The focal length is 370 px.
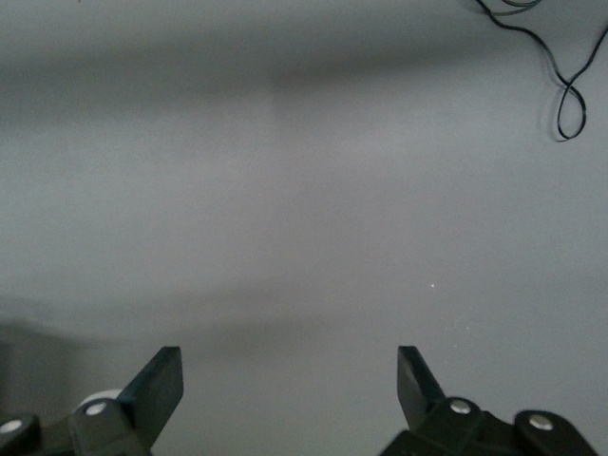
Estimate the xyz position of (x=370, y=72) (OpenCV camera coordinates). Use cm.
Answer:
(8.8, -21.8, 50.8)

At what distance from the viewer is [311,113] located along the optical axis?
0.52m

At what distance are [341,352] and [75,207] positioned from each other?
465 millimetres

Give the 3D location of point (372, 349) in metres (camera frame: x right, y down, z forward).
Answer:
(0.102, 0.185, 0.567)

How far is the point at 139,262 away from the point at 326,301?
0.29 m

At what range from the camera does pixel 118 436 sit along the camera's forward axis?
0.09 m

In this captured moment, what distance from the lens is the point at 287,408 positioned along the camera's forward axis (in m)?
0.59

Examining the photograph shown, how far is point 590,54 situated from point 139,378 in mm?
640

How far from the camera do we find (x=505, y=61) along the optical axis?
0.50 m

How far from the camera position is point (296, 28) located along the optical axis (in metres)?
0.50

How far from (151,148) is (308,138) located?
0.757ft

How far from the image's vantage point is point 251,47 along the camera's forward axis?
0.51m

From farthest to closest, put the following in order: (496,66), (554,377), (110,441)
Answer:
(554,377) > (496,66) > (110,441)

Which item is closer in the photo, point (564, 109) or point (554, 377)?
point (564, 109)

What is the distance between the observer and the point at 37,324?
0.59m

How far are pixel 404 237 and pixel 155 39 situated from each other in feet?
1.49

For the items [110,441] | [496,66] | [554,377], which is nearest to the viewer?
[110,441]

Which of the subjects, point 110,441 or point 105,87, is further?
point 105,87

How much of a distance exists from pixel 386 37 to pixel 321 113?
0.439 ft

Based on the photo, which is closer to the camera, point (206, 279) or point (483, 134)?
point (483, 134)

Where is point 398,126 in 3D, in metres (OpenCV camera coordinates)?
(0.129, -0.144, 0.516)

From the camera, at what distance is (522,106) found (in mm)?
505

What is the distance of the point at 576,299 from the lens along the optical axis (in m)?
0.54
